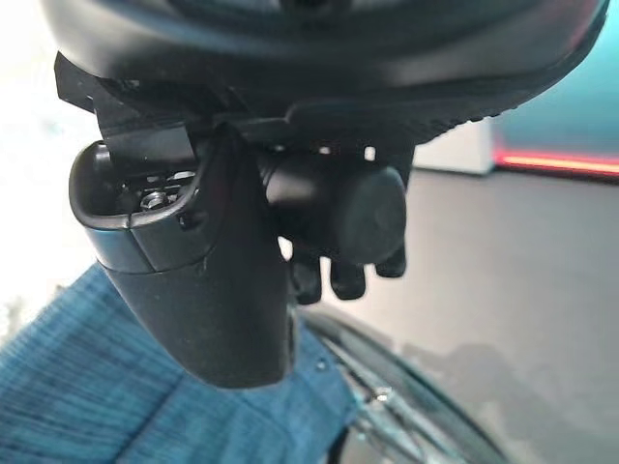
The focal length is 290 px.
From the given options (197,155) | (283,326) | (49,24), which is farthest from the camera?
(283,326)

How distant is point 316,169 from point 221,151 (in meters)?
0.035

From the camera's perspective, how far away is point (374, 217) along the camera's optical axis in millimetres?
92

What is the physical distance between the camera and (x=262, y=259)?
8.0cm

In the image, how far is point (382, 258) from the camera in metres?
0.101

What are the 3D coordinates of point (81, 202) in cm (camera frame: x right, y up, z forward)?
(-4.7, 0.8, 6.1)

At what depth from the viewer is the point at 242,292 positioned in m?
0.075

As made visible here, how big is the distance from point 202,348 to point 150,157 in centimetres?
5.1

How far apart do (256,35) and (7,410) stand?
14.9 cm

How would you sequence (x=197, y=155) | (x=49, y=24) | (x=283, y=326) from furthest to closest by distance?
(x=283, y=326) → (x=197, y=155) → (x=49, y=24)

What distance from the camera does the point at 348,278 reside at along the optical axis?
5.06 inches

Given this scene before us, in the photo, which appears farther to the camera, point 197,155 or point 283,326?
point 283,326

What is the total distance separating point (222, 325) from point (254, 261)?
0.019m

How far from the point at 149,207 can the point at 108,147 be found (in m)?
0.016

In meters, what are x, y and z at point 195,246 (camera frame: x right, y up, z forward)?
(-0.024, -0.001, 0.062)

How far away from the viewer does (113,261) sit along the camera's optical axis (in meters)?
0.062

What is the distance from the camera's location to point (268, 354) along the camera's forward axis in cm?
8.8

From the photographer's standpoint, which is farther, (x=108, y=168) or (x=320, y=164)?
(x=320, y=164)

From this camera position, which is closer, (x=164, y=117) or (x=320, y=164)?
(x=164, y=117)

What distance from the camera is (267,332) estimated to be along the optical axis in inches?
3.33

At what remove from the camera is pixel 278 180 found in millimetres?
96

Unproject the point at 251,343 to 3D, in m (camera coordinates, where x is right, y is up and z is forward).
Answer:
(-0.016, -0.029, 0.083)

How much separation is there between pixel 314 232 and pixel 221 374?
0.051 m
